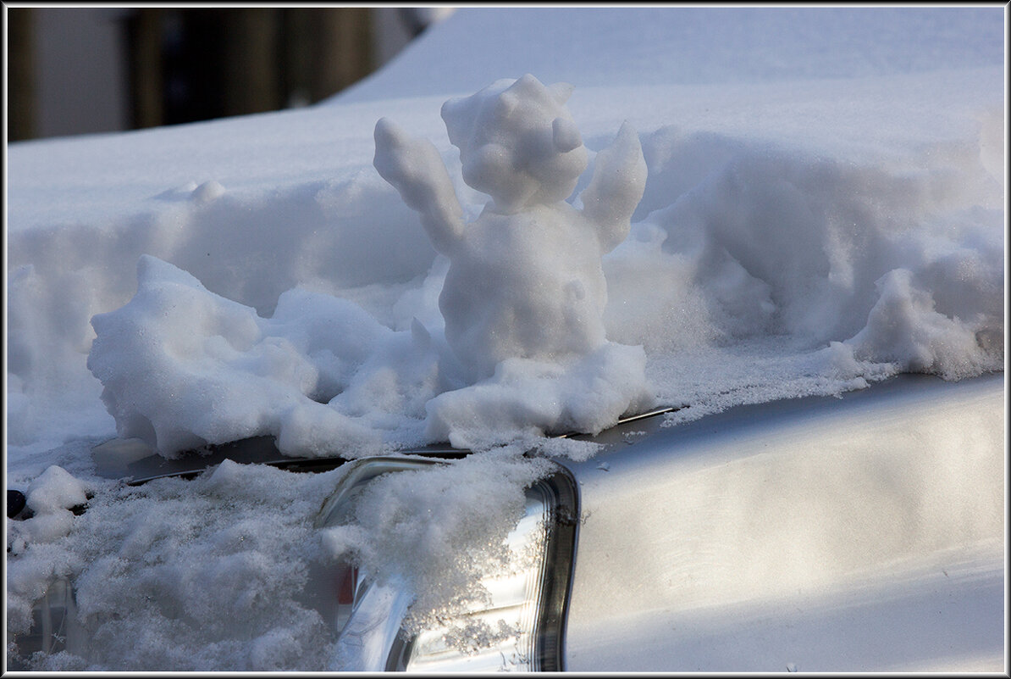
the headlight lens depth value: 79.5 cm.
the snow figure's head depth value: 93.1 cm.
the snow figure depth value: 95.9 cm.
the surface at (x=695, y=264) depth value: 111.4 cm.
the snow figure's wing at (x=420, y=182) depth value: 93.8 cm.
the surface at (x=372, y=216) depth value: 123.4 cm.
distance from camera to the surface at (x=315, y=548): 83.5 cm.
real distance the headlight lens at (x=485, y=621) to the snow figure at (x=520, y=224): 32.3 cm.
